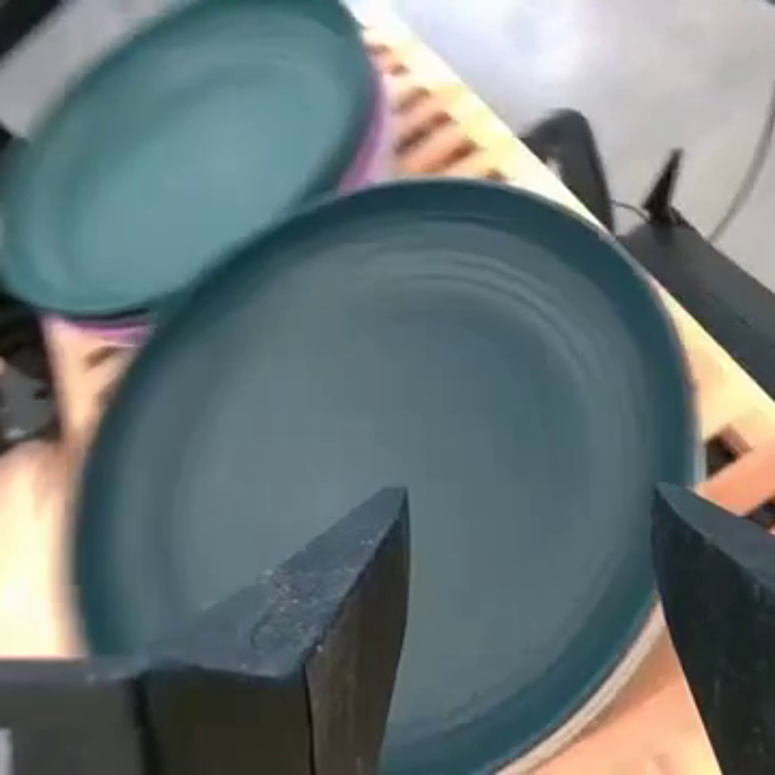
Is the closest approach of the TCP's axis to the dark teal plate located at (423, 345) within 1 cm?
no
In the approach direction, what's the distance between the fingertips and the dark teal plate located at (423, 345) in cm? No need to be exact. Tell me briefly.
Roughly 14 cm.
